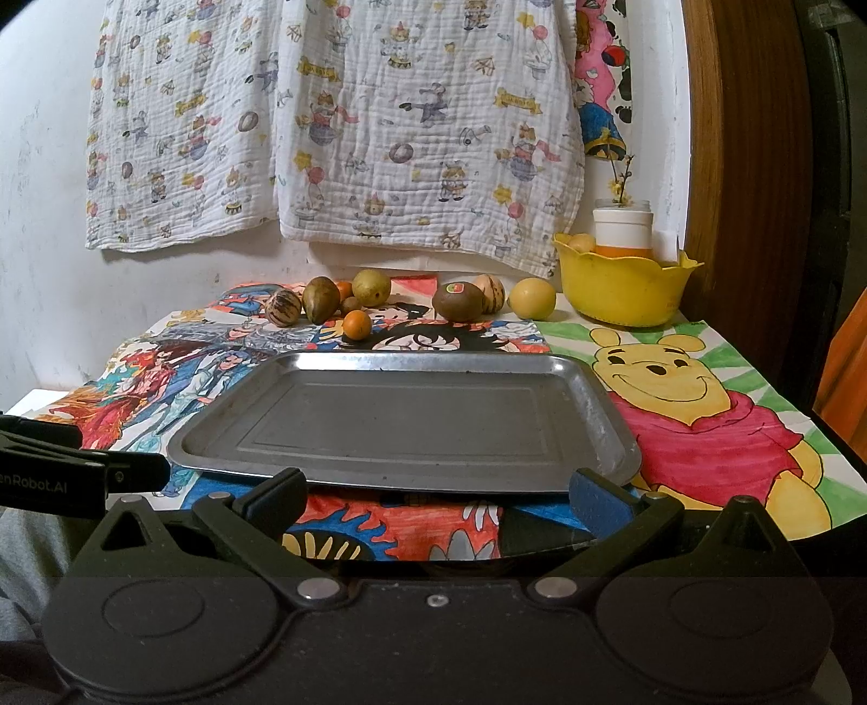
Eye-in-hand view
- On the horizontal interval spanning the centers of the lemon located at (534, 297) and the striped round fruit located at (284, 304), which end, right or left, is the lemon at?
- Right.
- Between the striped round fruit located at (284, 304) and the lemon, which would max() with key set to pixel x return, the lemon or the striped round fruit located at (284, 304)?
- The lemon.
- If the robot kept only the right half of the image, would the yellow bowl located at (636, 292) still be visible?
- Yes.
